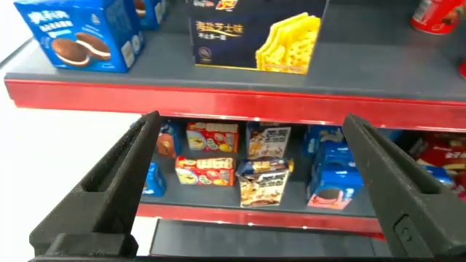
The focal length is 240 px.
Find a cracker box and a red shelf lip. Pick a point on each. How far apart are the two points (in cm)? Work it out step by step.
Cracker box: pixel (255, 35), depth ≈ 22.4 cm
Red shelf lip: pixel (319, 104), depth ≈ 24.9 cm
Gap across the image ≈ 9.3 cm
Depth gap = 24.9 - 22.4 = 2.5 cm
Distance = √(gap across the image² + depth gap²) = √(9.3² + 2.5²) = 9.6 cm
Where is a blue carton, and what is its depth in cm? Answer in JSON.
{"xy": [154, 189], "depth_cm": 58.6}
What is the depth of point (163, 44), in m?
0.28
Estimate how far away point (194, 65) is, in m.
0.25
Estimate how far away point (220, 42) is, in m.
0.23
